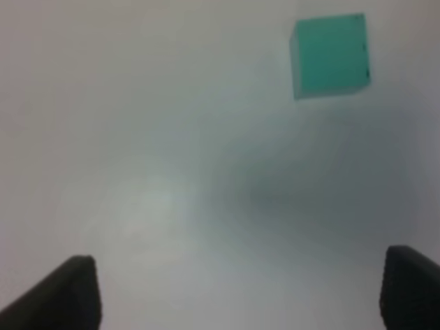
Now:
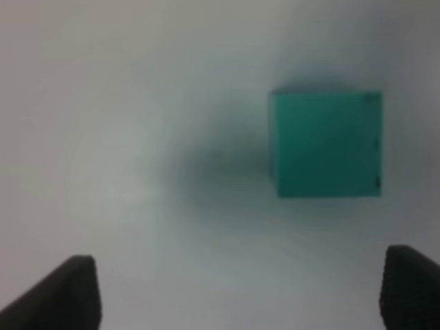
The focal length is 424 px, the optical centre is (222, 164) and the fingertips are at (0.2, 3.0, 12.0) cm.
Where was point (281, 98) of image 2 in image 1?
[299, 24]
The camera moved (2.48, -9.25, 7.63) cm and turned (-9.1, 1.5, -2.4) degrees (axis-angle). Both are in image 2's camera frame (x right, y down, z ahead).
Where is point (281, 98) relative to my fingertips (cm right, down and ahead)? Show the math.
In image 1: (299, 24)
Lens distortion: small
With the camera's turn undone = (299, 24) rotated by (9.1, -1.5, 2.4) degrees = (300, -51)
Parallax in y = -51 - 98 = -149 px
Pixels from centre = -51 - 164 = -215 px
Depth = (focal length × move down - pixels from centre × move ahead) / parallax = (424 × (-9.25) - (-215) × 7.63) / (-149) = (-3922 - (-1640.45)) / (-149) = -2281.55 / (-149) = 15.3 cm
Right of the camera = (x - centre x) × depth / focal length = (281 - 222) × 15.3 / 424 = 2.1 cm
Down from the camera = (y - centre y) × depth / focal length = (98 - 164) × 15.3 / 424 = -2.4 cm
From the fingertips = (right, down, depth) - fingertips = (2.1, -2.4, 15.3) - (0.2, 3.0, 12.0) = (1.9, -5.4, 3.3) cm
Is that point where the fingertips would close? no
